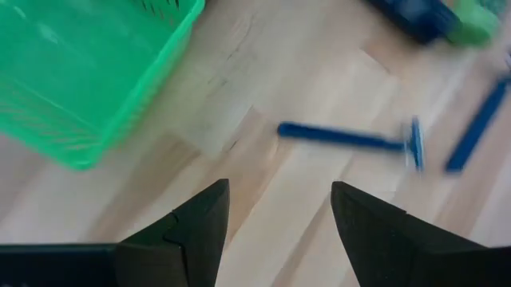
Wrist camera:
To point right at the end green basket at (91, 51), the image-frame shift for the gripper is up.
With the gripper as reference, the end green basket sits to the left.
Ignoring sideways offset, the end green basket is ahead of the fingertips along the gripper's axis by 92 mm.
